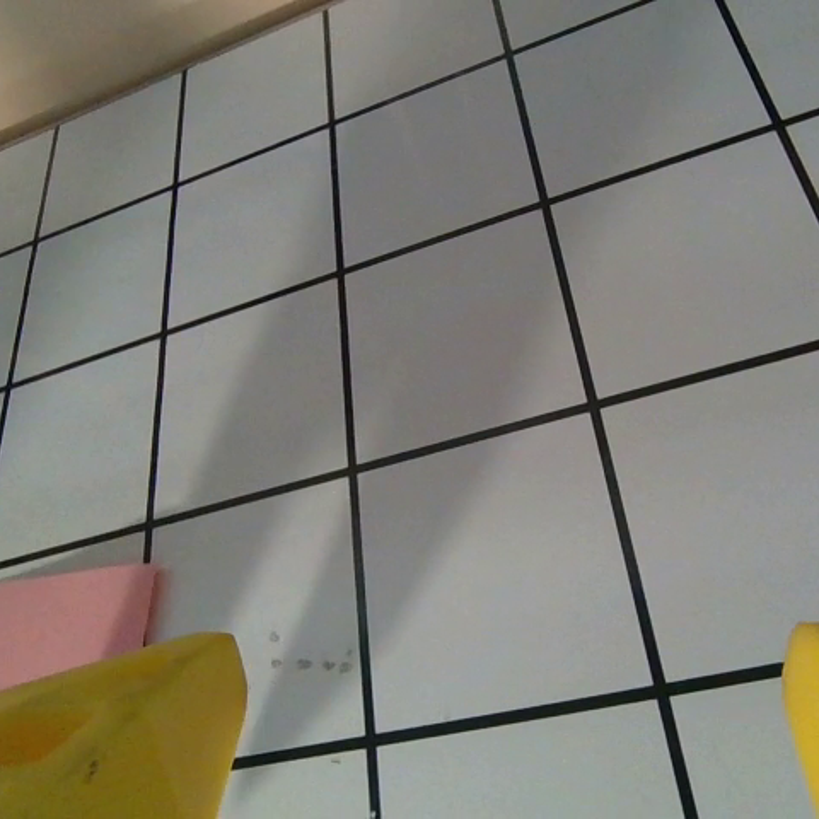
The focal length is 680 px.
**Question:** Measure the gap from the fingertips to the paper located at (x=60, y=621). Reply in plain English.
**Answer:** I'd put it at 27.7 cm.

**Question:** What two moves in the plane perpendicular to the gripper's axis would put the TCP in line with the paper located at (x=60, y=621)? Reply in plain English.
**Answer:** Shift 19.0 cm to the left and 13.5 cm down.

